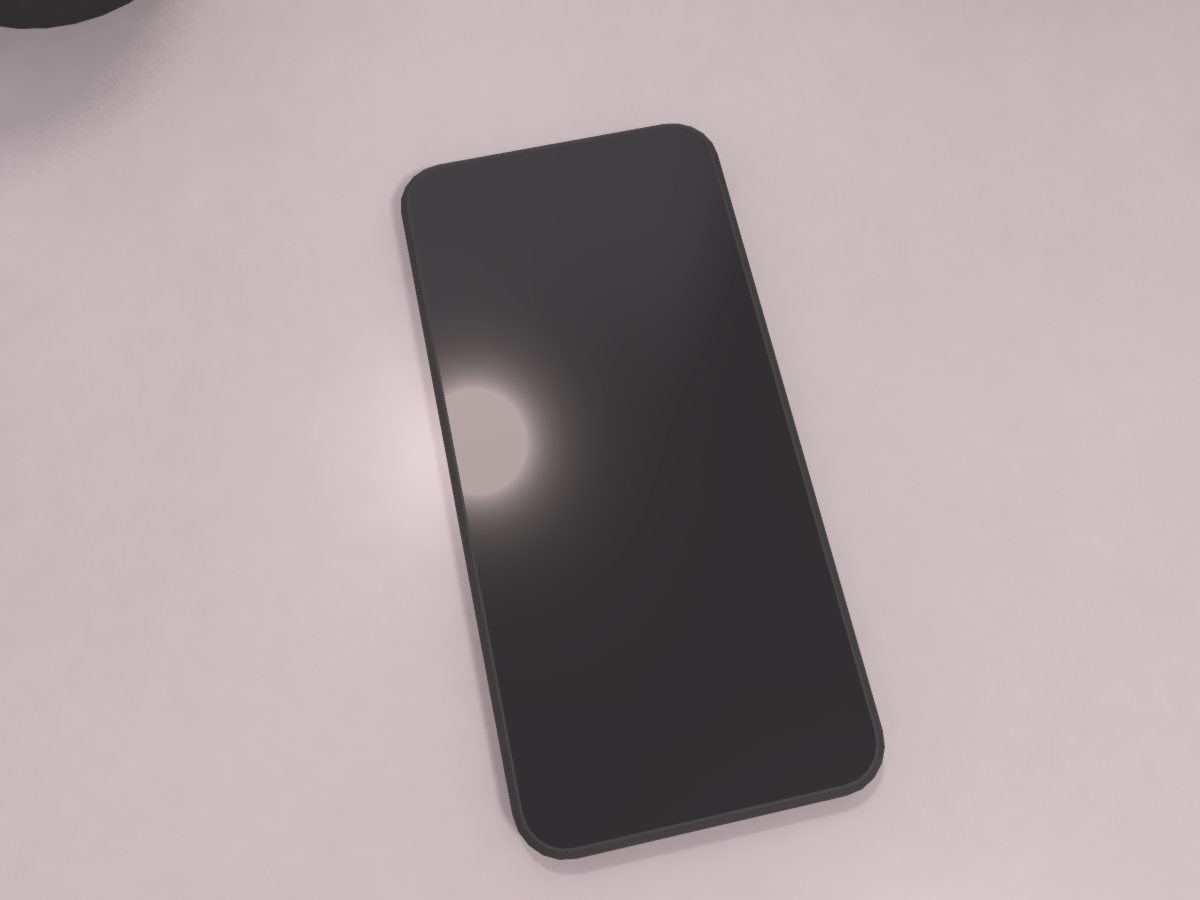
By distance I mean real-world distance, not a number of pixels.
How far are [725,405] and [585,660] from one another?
0.058m

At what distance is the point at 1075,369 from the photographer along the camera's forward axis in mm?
235

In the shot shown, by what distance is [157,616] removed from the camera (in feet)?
0.708

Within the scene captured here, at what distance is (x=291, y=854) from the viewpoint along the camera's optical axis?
0.203 metres

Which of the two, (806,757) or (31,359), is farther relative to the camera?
(31,359)

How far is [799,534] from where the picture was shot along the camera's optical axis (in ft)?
0.703

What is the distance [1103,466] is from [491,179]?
14.3 centimetres

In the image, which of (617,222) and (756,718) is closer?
(756,718)

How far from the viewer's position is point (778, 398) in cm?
22.3

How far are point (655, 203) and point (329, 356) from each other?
0.077 metres

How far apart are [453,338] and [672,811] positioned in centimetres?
10.2

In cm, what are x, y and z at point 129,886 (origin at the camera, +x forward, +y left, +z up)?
(20.1, 8.6, -8.0)

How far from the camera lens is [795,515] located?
8.48 inches

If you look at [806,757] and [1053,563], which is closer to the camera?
[806,757]

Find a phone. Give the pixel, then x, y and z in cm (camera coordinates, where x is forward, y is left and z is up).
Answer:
[632, 496], at (21.6, -0.6, -0.9)

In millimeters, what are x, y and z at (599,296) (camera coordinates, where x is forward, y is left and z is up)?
(229, 0, 32)

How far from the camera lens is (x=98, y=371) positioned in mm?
231

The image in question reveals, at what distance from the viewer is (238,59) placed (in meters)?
0.255
